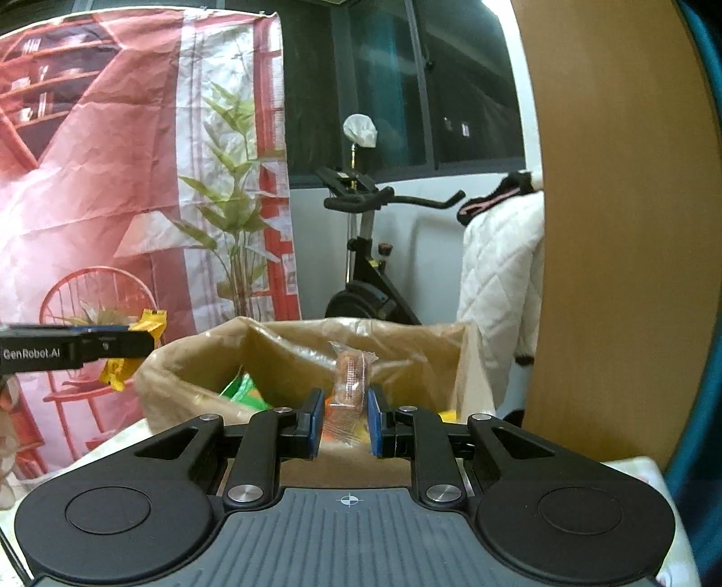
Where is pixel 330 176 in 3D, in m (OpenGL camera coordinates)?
(-0.058, 0.552, -1.238)

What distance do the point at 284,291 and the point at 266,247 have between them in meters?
0.173

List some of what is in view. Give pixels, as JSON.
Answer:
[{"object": "white table", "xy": [113, 444]}, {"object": "orange-brown snack", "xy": [349, 393]}]

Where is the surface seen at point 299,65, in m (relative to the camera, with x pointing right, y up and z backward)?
(-0.254, 1.398, -1.481)

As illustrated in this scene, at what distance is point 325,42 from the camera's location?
4.976 feet

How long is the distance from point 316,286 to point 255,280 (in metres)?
0.587

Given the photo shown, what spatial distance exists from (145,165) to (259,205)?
411mm

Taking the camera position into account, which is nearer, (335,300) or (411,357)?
(411,357)

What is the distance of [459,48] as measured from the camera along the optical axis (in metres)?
1.077

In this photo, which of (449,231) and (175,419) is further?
(449,231)

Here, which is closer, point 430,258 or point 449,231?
point 449,231

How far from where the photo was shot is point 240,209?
1032 mm

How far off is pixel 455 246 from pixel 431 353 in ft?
3.398

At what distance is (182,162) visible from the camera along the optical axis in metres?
0.876

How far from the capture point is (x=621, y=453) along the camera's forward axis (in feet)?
1.321

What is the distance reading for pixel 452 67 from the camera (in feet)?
3.763

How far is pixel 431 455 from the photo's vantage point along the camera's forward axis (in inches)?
2.81

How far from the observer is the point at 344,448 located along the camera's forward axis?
0.181 meters
